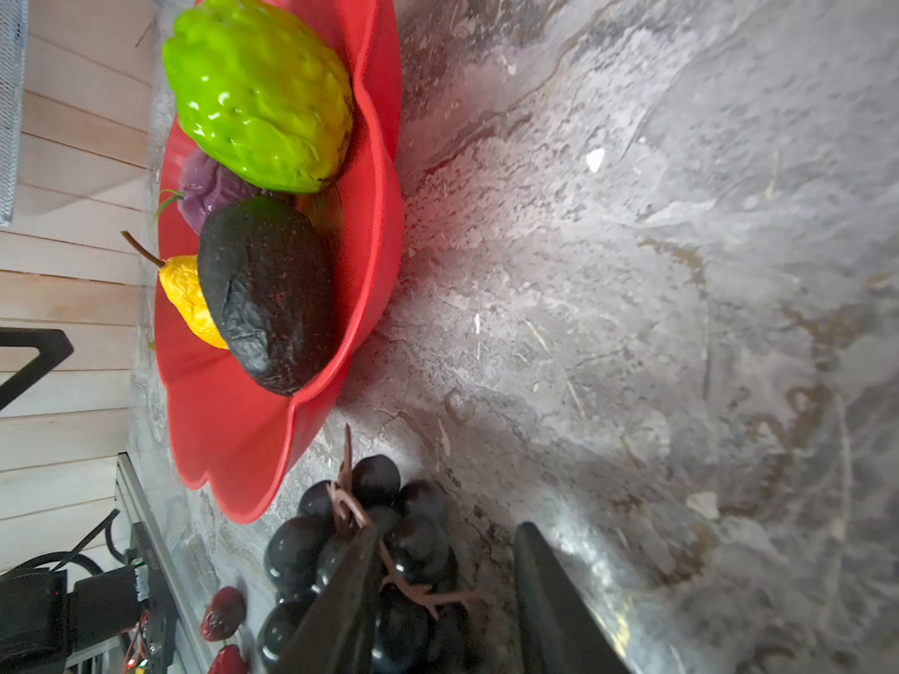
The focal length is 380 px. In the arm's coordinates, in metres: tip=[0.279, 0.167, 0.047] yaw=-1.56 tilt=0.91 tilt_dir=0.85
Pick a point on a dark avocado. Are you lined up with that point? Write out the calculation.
Dark avocado: pixel (264, 265)
Going straight down, the gripper lands at: (514, 507)
Offset right in the image ≈ -0.092 m
Offset up in the image ≈ 0.081 m
Image right, in the arm's axes = (cos(yaw), sin(yaw)) = (cos(-1.56), sin(-1.56)) = (0.011, -1.000)
Image up, in the arm's axes = (-sin(yaw), cos(yaw)) = (1.000, 0.011)
Move = offset right × image right + offset up × image up = -0.092 × (0.011, -1.000) + 0.081 × (1.000, 0.011) = (0.080, 0.093) m
Target = tip + move = (0.279, 0.167) + (0.080, 0.093) = (0.359, 0.260) m
Distance to move = √(0.080² + 0.093²) = 0.123 m
Lined up (within 0.02 m)? 0.123 ≥ 0.02, so no
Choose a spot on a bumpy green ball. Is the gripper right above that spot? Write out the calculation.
Bumpy green ball: pixel (257, 78)
Going straight down, the gripper lands at: (514, 507)
Offset right in the image ≈ -0.072 m
Offset up in the image ≈ 0.143 m
Image right, in the arm's axes = (cos(yaw), sin(yaw)) = (cos(-1.56), sin(-1.56)) = (0.011, -1.000)
Image up, in the arm's axes = (-sin(yaw), cos(yaw)) = (1.000, 0.011)
Move = offset right × image right + offset up × image up = -0.072 × (0.011, -1.000) + 0.143 × (1.000, 0.011) = (0.142, 0.074) m
Target = tip + move = (0.279, 0.167) + (0.142, 0.074) = (0.421, 0.241) m
Distance to move = √(0.142² + 0.074²) = 0.160 m
Lined up (within 0.02 m)? 0.160 ≥ 0.02, so no
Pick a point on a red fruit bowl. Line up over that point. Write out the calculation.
Red fruit bowl: pixel (242, 431)
Going straight down, the gripper lands at: (514, 507)
Offset right in the image ≈ -0.139 m
Offset up in the image ≈ 0.012 m
Image right, in the arm's axes = (cos(yaw), sin(yaw)) = (cos(-1.56), sin(-1.56)) = (0.011, -1.000)
Image up, in the arm's axes = (-sin(yaw), cos(yaw)) = (1.000, 0.011)
Move = offset right × image right + offset up × image up = -0.139 × (0.011, -1.000) + 0.012 × (1.000, 0.011) = (0.010, 0.139) m
Target = tip + move = (0.279, 0.167) + (0.010, 0.139) = (0.289, 0.306) m
Distance to move = √(0.010² + 0.139²) = 0.139 m
Lined up before the move (within 0.02 m)? 0.139 ≥ 0.02, so no
